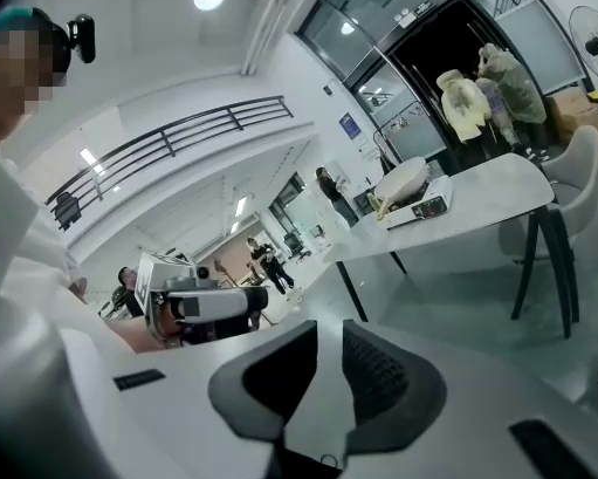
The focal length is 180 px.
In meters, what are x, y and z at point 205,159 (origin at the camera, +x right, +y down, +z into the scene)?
(-1.516, -1.242, 2.584)

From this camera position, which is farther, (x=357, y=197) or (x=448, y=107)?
(x=357, y=197)

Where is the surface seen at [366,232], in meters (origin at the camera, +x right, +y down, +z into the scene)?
(0.399, -0.042, 0.990)

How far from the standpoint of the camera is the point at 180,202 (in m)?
3.015

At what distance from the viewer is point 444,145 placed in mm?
1951

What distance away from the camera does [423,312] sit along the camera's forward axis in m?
1.054

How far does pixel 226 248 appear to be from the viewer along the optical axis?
463.2 centimetres

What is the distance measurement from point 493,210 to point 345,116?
10.659 ft

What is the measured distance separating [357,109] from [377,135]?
584mm

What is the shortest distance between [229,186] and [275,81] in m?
2.591

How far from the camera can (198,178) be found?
2519 millimetres

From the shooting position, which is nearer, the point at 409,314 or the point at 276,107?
the point at 409,314

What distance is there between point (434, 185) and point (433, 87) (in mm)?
3022

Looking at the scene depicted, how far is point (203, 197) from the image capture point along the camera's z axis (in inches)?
132.43

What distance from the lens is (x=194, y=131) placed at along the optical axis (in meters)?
2.592

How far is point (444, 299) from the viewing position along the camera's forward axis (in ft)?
3.246

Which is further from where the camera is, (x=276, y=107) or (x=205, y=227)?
(x=205, y=227)
